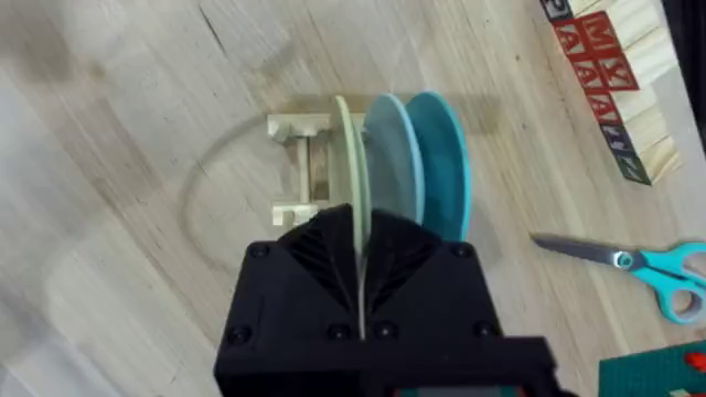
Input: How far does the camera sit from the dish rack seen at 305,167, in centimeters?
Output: approx. 30.9 cm
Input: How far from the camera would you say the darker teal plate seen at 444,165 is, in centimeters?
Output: approx. 22.8 cm
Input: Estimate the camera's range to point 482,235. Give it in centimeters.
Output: approx. 34.7 cm
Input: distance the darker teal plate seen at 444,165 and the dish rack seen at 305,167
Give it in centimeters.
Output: approx. 12.0 cm
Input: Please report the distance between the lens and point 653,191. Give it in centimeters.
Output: approx. 35.7 cm
